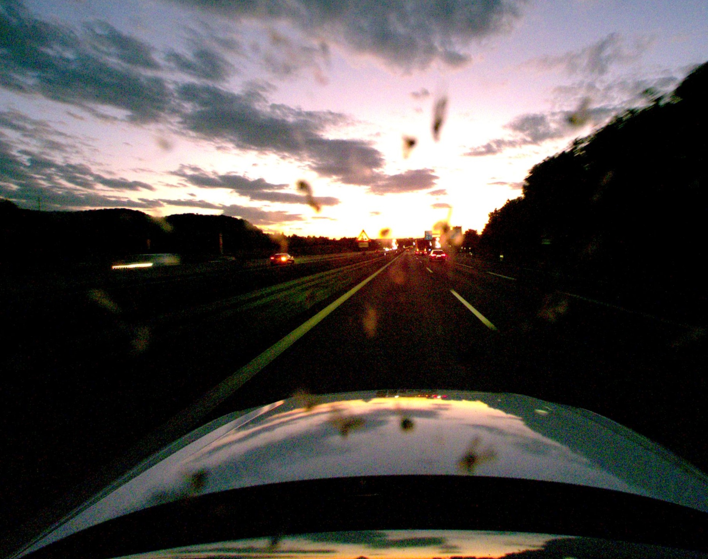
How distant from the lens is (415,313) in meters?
8.87

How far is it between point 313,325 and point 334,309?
1827 millimetres

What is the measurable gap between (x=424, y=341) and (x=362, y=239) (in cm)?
2438

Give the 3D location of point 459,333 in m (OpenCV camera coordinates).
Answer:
(1.88, 0.95, 6.63)

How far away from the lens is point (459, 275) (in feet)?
66.6

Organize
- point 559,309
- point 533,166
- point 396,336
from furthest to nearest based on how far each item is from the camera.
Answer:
point 533,166, point 559,309, point 396,336

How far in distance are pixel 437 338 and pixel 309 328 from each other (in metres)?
2.58

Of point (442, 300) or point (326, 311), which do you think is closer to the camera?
point (326, 311)

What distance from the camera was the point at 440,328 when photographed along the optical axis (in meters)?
7.22

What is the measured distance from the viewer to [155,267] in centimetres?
3415

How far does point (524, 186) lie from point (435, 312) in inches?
2175

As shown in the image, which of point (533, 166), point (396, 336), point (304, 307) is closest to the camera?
point (396, 336)

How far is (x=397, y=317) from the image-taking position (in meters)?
8.52

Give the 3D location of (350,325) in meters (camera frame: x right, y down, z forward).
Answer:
(-0.06, 0.90, 7.74)

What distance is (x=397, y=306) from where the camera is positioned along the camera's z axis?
1012 centimetres

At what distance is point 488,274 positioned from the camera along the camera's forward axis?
21.0 metres

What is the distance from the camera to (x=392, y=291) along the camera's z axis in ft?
44.6

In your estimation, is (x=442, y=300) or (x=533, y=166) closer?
(x=442, y=300)

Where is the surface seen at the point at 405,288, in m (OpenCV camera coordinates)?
(2.01, 0.33, 14.64)

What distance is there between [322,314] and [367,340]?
9.76ft

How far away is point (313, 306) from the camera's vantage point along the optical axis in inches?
411

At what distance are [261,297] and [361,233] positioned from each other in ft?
73.2

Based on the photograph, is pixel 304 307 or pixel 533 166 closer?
pixel 304 307
